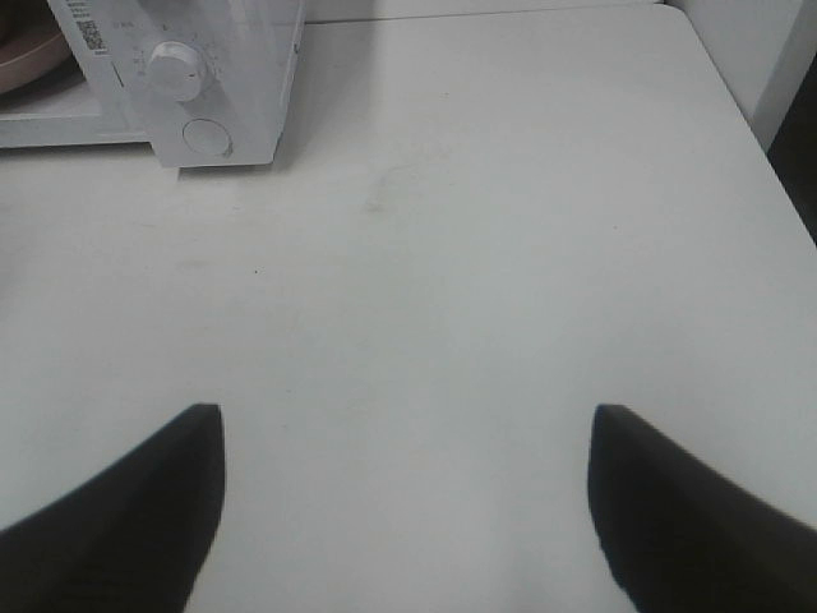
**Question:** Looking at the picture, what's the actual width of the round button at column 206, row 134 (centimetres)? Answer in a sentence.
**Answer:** For the round button at column 206, row 134, the width is 3.6 cm.

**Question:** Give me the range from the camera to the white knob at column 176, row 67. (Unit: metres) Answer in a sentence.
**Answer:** In camera coordinates, the white knob at column 176, row 67 has a depth of 0.430 m.

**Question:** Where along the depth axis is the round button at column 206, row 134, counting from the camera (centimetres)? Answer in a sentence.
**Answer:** The round button at column 206, row 134 appears at a camera distance of 49.3 cm.

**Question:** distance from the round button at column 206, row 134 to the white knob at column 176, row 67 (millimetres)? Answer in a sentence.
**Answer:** The 3D distance between the round button at column 206, row 134 and the white knob at column 176, row 67 comes to 71 mm.

